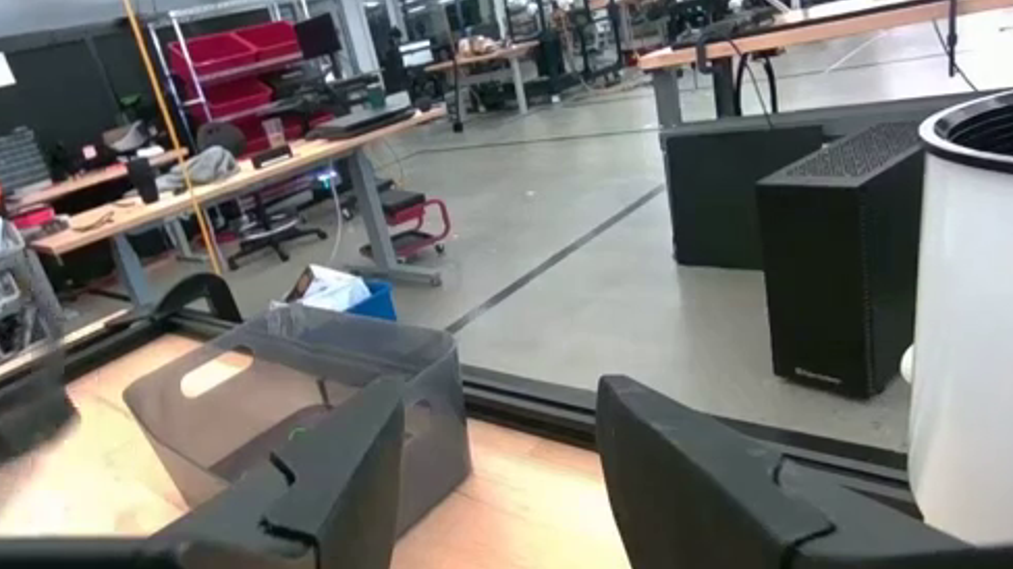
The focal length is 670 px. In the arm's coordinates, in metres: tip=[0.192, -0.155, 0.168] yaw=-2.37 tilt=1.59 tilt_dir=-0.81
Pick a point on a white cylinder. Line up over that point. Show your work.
White cylinder: at (1003, 320)
Spot straight below the gripper: below the picture
Offset right in the picture ≈ 0.093 m
Offset up in the picture ≈ 0.017 m
Picture right, in the arm's axes = (cos(yaw), sin(yaw)) = (cos(-2.37), sin(-2.37)) = (-0.717, -0.697)
Picture up, in the arm's axes = (-sin(yaw), cos(yaw)) = (0.697, -0.717)
Move = offset right · picture right + offset up · picture up = 0.093 · (-0.717, -0.697) + 0.017 · (0.697, -0.717) = (-0.055, -0.077) m
Goal = tip + move = (0.192, -0.155) + (-0.055, -0.077) = (0.137, -0.232) m
Length of the move = √((-0.055)² + (-0.077)²) = 0.095 m
Lined up before the move (within 0.02 m)? 0.095 ≥ 0.02, so no
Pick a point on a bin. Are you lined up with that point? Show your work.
Bin: at (248, 389)
Spot straight below the gripper: below the picture
Offset right in the picture ≈ -0.181 m
Offset up in the picture ≈ 0.336 m
Picture right, in the arm's axes = (cos(yaw), sin(yaw)) = (cos(-2.37), sin(-2.37)) = (-0.717, -0.697)
Picture up, in the arm's axes = (-sin(yaw), cos(yaw)) = (0.697, -0.717)
Move = offset right · picture right + offset up · picture up = -0.181 · (-0.717, -0.697) + 0.336 · (0.697, -0.717) = (0.364, -0.115) m
Goal = tip + move = (0.192, -0.155) + (0.364, -0.115) = (0.556, -0.270) m
Length of the move = √(0.364² + (-0.115)²) = 0.382 m
Lined up (within 0.02 m)? 0.382 ≥ 0.02, so no
